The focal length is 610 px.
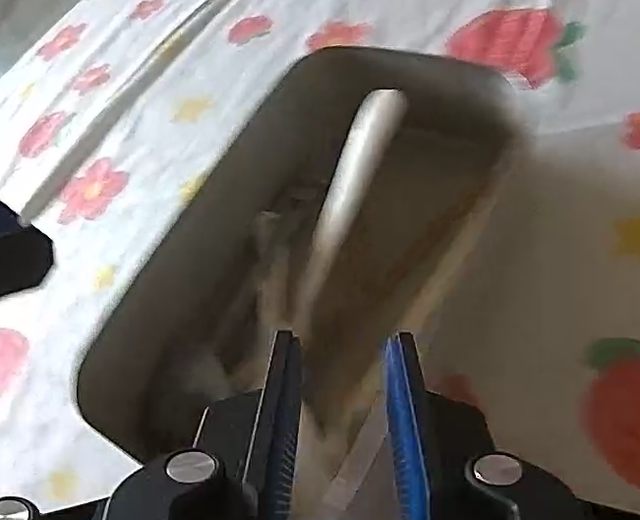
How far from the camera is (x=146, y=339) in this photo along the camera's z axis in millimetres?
252

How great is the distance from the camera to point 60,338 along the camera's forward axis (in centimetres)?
30.7

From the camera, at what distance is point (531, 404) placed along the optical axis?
21.8 cm

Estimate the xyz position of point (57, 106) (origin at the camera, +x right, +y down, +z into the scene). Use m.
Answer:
(-0.213, -0.120, 0.446)

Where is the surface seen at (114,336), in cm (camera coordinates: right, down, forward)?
(-8.3, 3.2, 23.6)

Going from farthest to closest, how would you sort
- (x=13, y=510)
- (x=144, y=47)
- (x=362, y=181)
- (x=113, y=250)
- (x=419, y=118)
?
(x=144, y=47) → (x=113, y=250) → (x=419, y=118) → (x=362, y=181) → (x=13, y=510)

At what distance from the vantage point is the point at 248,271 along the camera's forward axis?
0.292 meters

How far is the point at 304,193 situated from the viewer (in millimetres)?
306

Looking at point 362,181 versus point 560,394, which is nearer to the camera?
point 560,394

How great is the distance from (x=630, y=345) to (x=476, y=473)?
0.170 m

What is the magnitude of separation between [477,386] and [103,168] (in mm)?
274

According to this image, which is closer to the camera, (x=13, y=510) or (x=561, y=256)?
(x=13, y=510)

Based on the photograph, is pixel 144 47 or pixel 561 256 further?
pixel 144 47

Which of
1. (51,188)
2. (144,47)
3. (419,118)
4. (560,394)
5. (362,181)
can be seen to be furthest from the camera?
(144,47)

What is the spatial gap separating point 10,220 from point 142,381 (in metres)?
0.106

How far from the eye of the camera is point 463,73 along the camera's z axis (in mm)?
256

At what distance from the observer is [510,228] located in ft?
0.861

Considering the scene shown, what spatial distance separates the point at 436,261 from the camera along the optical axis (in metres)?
0.264

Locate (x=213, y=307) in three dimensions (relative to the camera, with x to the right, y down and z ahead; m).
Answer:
(-0.050, 0.023, 0.283)

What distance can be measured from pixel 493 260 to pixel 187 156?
19.5 centimetres

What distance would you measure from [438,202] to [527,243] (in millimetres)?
47

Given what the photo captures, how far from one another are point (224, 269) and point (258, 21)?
0.226m

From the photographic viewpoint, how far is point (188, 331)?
27.3cm
